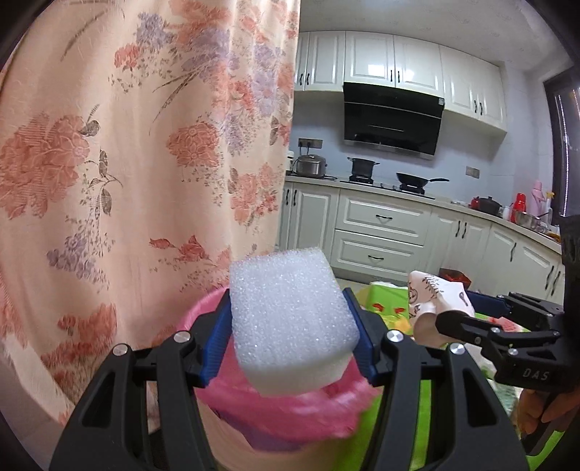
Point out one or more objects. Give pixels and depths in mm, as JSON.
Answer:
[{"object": "floral curtain", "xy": [127, 163], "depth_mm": 207}, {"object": "white foam block", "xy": [292, 322], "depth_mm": 89}, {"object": "pink-lined bin", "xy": [290, 417], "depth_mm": 121}, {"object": "cup", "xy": [435, 294], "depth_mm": 140}]

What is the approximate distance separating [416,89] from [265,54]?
67.74 inches

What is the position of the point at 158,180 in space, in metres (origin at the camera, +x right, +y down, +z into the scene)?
(-0.173, -0.078, 0.256)

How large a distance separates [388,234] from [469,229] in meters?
0.705

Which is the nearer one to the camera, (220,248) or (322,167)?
(220,248)

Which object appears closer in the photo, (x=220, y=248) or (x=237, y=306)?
(x=237, y=306)

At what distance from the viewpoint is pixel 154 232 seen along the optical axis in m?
0.270

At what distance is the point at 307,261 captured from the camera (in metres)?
0.116

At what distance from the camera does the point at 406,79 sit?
4.474ft

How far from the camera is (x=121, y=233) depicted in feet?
0.723

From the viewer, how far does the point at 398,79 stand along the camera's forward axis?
1.387 meters

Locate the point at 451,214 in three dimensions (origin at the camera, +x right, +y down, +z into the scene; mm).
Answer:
(1234, -182, 1369)

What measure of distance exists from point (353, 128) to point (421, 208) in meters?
0.964

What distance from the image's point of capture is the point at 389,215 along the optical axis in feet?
5.116

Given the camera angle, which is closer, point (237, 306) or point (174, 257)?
point (237, 306)

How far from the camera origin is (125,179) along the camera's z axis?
0.210 meters

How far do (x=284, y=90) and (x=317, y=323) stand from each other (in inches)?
24.38

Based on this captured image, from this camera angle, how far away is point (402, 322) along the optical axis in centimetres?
36.6
